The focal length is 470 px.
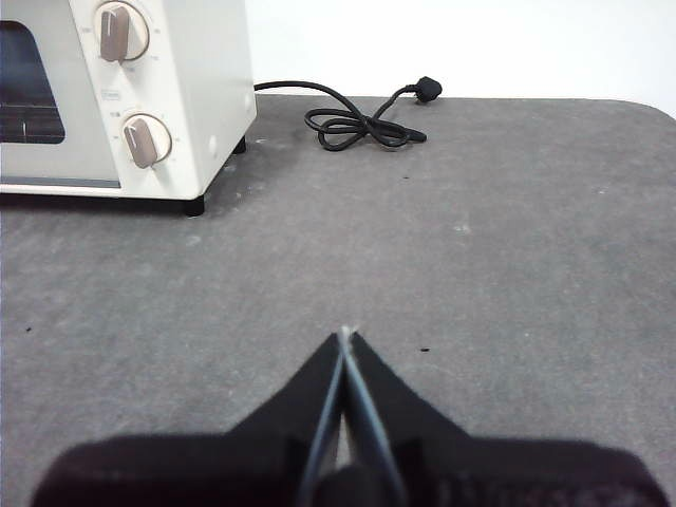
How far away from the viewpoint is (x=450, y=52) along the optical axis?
682 millimetres

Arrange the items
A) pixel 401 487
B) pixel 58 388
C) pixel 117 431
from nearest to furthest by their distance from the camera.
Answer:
pixel 401 487
pixel 117 431
pixel 58 388

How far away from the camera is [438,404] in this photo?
255 mm

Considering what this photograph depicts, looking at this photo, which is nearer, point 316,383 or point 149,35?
point 316,383

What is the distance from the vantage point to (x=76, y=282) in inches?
13.31

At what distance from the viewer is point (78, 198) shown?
1.444ft

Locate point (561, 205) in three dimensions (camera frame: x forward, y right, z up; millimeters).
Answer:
(438, 197, 43)

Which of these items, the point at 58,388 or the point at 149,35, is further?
the point at 149,35

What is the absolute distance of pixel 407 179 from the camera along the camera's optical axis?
0.486 m

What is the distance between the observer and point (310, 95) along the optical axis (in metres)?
0.721

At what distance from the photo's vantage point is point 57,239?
0.384m

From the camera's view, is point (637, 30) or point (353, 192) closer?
point (353, 192)

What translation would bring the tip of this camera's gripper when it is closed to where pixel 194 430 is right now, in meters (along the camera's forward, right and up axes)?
(0.107, -0.076, -0.064)

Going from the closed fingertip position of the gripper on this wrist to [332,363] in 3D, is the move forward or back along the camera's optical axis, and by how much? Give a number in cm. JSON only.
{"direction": "back", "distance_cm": 2.8}

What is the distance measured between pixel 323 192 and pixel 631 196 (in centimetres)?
29.2

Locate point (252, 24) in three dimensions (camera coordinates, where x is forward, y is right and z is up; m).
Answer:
(0.678, -0.132, 0.322)

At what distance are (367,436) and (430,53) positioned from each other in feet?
2.245

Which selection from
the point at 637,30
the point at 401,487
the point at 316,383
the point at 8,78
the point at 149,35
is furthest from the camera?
the point at 637,30

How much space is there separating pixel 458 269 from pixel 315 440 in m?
0.291

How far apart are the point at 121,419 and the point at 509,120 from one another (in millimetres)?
573

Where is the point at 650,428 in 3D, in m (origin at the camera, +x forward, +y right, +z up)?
(0.243, 0.155, -0.090)

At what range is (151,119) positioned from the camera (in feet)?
1.136

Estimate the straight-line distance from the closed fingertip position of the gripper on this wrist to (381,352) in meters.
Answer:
0.157

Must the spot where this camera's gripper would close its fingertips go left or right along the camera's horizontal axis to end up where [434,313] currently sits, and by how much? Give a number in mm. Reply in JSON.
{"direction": "right", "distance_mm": 59}

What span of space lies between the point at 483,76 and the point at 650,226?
0.378 metres

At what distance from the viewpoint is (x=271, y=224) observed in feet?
1.337

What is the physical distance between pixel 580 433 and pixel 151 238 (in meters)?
0.328
